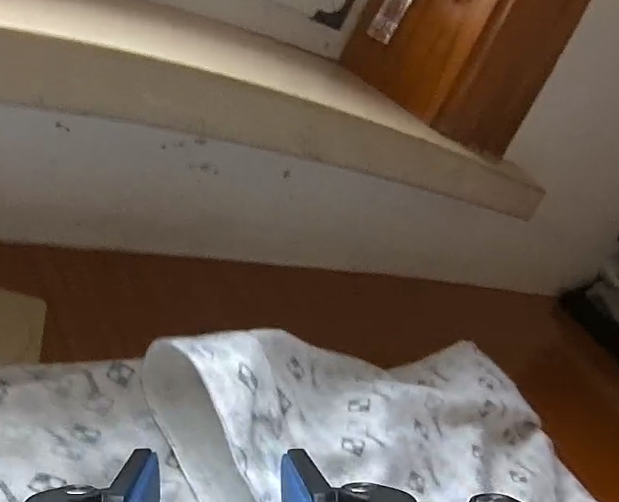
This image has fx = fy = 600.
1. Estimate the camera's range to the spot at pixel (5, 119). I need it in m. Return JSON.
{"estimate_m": 0.217}
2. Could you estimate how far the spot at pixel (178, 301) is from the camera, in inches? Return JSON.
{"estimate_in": 11.0}
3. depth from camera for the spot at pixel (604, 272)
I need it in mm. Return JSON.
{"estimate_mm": 654}
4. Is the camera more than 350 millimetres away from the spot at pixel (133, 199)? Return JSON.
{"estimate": false}
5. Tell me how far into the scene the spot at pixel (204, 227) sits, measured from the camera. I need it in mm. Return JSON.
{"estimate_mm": 311}
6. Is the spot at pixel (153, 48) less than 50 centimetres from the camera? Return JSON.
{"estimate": true}
